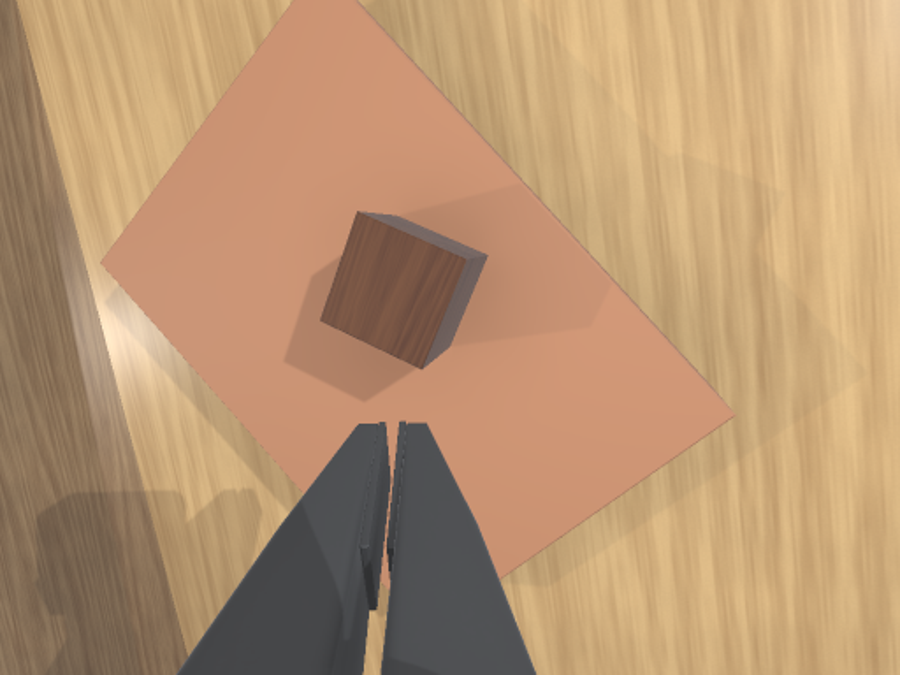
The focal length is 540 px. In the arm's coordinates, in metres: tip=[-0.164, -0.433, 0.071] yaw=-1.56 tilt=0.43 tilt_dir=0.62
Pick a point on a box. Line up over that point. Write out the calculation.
Box: at (521, 352)
Going straight down, the gripper lands at: (482, 353)
Gap right in the picture ≈ 0.013 m
Gap up in the picture ≈ 0.001 m
Picture right, in the arm's axes = (cos(yaw), sin(yaw)) = (cos(-1.56), sin(-1.56)) = (0.011, -1.000)
Picture up, in the arm's axes = (-sin(yaw), cos(yaw)) = (1.000, 0.011)
Move = gap right × picture right + gap up × picture up = 0.013 × (0.011, -1.000) + 0.001 × (1.000, 0.011) = (0.001, -0.013) m
Goal = tip + move = (-0.164, -0.433) + (0.001, -0.013) = (-0.163, -0.446) m
Length of the move = √(0.001² + (-0.013)²) = 0.013 m
Lined up before the move (within 0.02 m)? 0.013 < 0.02, so yes
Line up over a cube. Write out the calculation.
Cube: at (401, 287)
Going straight down, the gripper lands at: (482, 353)
Gap right in the picture ≈ -0.018 m
Gap up in the picture ≈ 0.026 m
Picture right, in the arm's axes = (cos(yaw), sin(yaw)) = (cos(-1.56), sin(-1.56)) = (0.011, -1.000)
Picture up, in the arm's axes = (-sin(yaw), cos(yaw)) = (1.000, 0.011)
Move = gap right × picture right + gap up × picture up = -0.018 × (0.011, -1.000) + 0.026 × (1.000, 0.011) = (0.026, 0.018) m
Goal = tip + move = (-0.164, -0.433) + (0.026, 0.018) = (-0.138, -0.415) m
Length of the move = √(0.026² + 0.018²) = 0.032 m
Lined up before the move (within 0.02 m)? 0.032 ≥ 0.02, so no
